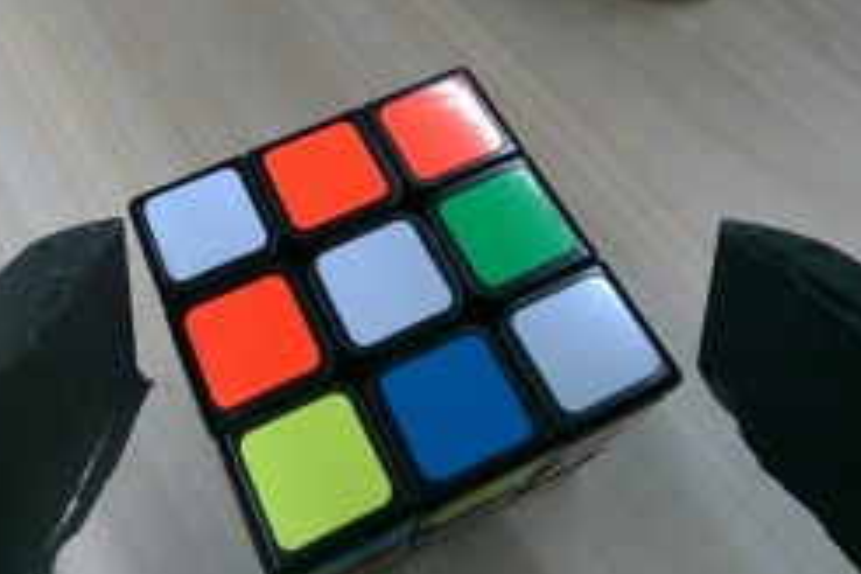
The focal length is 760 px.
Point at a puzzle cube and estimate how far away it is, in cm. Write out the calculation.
Position in the image: (404, 316)
Edges: (196, 406), (591, 243)
Size in the image = √((591 − 196)² + (406 − 243)²) = 427 px
Physical size ≈ 5.5 cm
Distance from the camera = focal length × physical size ÷ size in the image = 760 × 5.5 ÷ 427 = 9.8 cm
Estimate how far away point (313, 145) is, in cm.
11.1
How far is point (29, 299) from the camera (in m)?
0.073
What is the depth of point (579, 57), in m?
0.190
